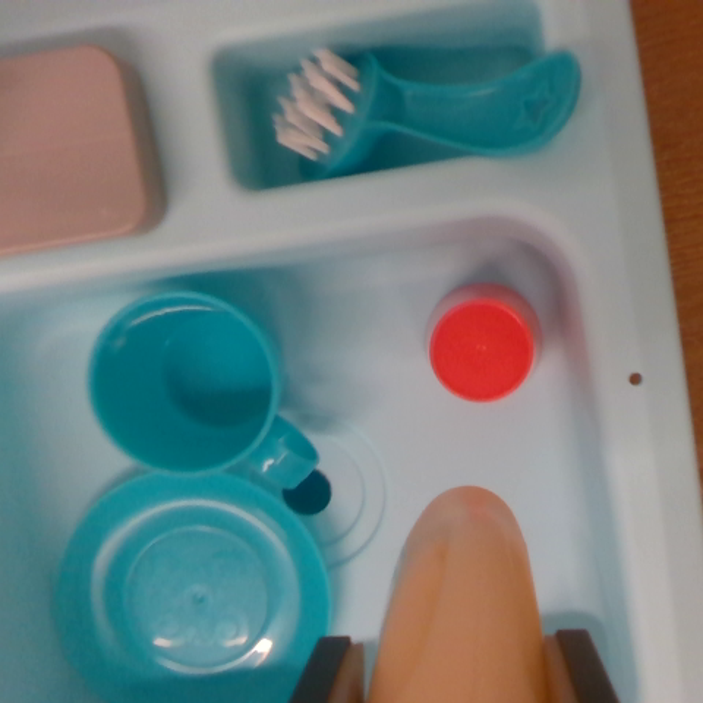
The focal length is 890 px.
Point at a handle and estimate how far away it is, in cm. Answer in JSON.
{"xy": [507, 116], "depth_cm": 24.7}
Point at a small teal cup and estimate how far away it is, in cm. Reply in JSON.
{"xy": [185, 377], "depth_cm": 31.6}
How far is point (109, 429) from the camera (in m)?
0.28
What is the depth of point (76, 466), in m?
0.32
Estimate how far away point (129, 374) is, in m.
0.29
